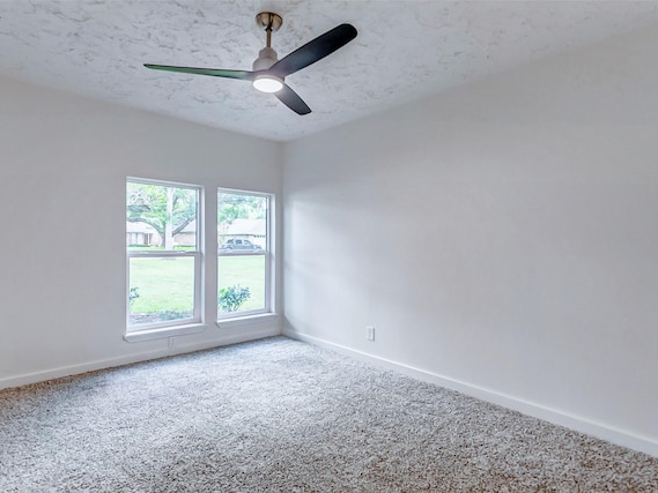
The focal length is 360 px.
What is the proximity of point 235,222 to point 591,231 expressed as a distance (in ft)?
11.3

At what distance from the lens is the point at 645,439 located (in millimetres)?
2142

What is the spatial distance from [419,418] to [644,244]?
173 cm

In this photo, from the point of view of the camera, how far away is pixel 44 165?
294 centimetres

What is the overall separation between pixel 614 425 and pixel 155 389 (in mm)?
3175

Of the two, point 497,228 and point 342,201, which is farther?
point 342,201

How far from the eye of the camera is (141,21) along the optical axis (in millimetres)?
2093

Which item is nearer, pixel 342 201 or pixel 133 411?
pixel 133 411

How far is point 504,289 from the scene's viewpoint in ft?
8.92

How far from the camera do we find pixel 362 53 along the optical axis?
2.49m

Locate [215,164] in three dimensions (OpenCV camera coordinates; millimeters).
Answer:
(-1283, -924, 4004)

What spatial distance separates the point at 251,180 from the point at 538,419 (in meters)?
3.59

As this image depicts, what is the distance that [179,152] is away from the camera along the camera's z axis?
3.72 metres

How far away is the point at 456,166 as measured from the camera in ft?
9.79

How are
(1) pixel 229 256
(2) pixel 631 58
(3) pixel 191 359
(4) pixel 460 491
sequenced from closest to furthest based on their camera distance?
(4) pixel 460 491, (2) pixel 631 58, (3) pixel 191 359, (1) pixel 229 256

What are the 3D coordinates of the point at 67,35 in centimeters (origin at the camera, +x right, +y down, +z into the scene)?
(-166, -135, 222)

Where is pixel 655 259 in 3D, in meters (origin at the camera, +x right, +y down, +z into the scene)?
(1.86, 0.07, 2.13)

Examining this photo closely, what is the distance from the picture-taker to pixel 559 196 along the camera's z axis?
2.47 metres

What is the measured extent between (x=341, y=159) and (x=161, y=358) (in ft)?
9.17

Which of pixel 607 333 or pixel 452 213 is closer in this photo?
pixel 607 333

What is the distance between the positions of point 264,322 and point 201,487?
9.10 feet

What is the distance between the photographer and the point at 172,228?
12.5 feet

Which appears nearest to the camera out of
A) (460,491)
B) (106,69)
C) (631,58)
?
(460,491)
